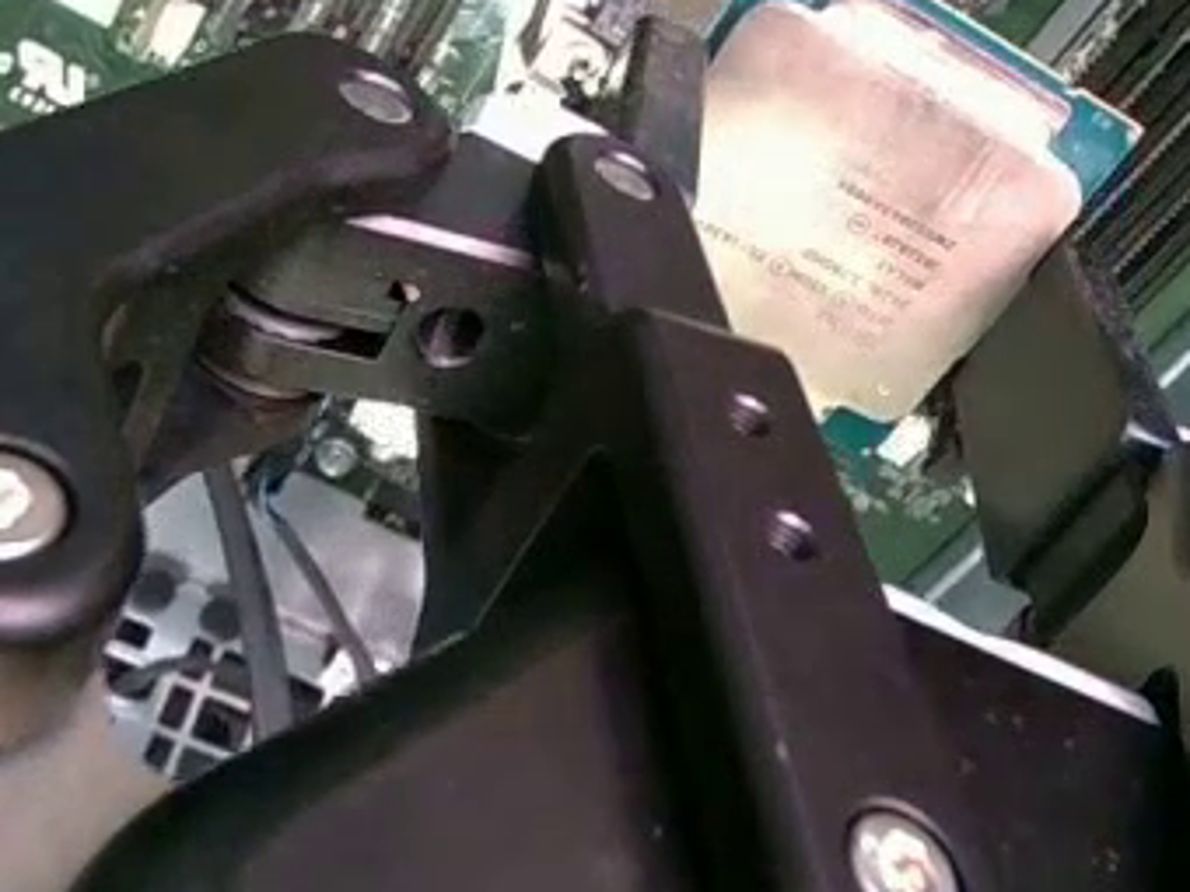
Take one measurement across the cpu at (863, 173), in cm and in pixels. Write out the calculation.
True size ≈ 4.3 cm
Opposite edges: (710, 51), (1011, 291)
Apparent size = sqrt((1011 - 710)^2 + (291 - 51)^2) = 385 px
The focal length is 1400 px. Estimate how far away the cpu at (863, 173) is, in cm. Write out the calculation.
Distance = focal length * true size / apparent size = 1400 * 4.3 / 385 = 15.6 cm
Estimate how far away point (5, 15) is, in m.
0.218
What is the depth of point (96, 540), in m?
0.062
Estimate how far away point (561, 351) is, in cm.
9.8
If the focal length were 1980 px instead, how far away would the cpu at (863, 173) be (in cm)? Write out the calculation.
Distance = focal length * true size / apparent size = 1980 * 4.3 / 385 = 22.1 cm
